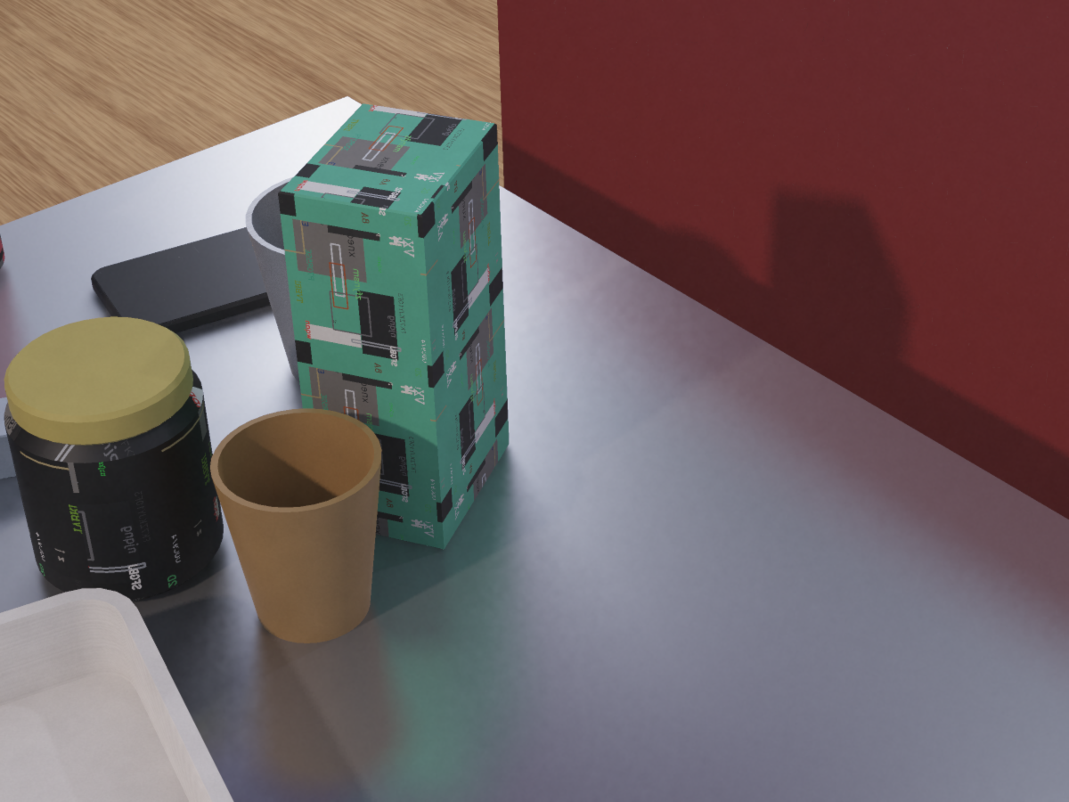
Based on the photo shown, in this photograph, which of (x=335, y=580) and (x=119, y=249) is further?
(x=119, y=249)

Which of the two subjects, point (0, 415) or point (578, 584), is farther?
point (0, 415)

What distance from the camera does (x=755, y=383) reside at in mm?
956

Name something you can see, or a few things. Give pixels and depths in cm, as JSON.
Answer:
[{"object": "cup", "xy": [308, 544], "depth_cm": 76.8}]

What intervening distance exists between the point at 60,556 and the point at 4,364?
7.90 inches

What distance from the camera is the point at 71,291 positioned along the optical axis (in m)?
1.041

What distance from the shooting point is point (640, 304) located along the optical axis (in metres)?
1.018

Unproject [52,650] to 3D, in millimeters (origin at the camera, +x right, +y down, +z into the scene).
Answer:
(-196, 101, 776)

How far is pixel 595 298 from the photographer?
1023 mm

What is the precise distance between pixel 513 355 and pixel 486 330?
0.125m

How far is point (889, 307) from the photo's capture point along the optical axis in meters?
1.101

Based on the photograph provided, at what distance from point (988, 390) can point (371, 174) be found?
43.4 centimetres

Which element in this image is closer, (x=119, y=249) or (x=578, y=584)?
(x=578, y=584)

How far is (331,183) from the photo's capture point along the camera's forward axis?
77.9 cm

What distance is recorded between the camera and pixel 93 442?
2.558ft

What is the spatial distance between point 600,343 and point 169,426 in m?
0.271

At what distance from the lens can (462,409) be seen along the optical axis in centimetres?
84.5

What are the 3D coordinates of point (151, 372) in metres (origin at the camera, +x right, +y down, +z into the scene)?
(-0.160, -0.012, 0.798)
